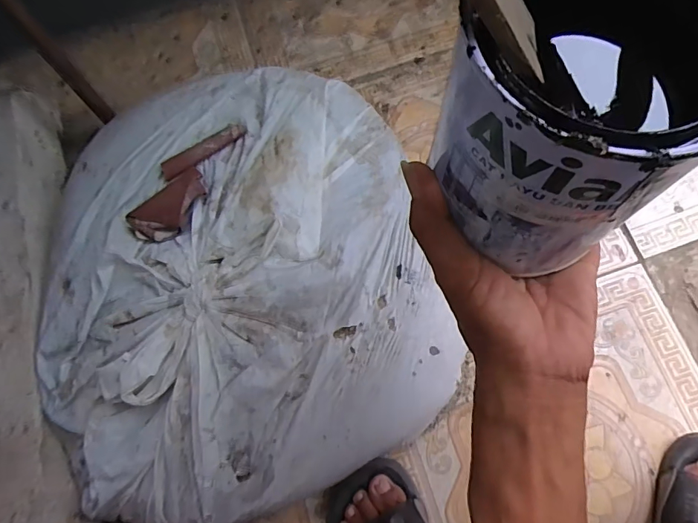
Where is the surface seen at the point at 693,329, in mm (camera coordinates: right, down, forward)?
(419, 83, 526)

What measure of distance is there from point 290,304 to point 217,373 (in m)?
0.098

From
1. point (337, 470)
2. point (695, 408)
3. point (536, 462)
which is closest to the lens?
point (536, 462)

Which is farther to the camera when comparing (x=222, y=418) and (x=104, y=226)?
(x=104, y=226)

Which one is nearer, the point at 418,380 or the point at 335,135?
the point at 418,380

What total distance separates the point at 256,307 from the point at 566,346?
0.336m

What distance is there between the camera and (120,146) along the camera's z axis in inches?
22.08

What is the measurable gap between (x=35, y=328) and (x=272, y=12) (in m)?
0.558

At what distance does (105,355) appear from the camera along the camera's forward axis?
488 mm

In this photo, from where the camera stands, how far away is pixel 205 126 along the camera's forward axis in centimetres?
55.7

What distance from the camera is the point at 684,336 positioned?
0.525 m

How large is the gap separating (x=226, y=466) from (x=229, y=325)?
0.137 meters

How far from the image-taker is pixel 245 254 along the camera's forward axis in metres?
0.496

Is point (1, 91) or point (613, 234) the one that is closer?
point (613, 234)

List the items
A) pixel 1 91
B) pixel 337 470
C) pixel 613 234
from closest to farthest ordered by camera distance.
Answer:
pixel 337 470 → pixel 613 234 → pixel 1 91

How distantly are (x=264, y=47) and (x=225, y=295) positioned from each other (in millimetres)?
442

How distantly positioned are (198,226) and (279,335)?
153mm

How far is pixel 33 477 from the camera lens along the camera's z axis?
0.476 m

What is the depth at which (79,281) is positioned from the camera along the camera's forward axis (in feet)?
1.692

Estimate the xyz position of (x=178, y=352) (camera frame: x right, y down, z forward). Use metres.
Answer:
(-0.173, 0.093, 0.482)

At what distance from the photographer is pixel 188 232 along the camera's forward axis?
51.8 centimetres

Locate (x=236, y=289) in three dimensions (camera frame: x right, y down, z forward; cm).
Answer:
(-11.7, 2.9, 48.9)

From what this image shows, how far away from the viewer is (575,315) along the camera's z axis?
0.221m
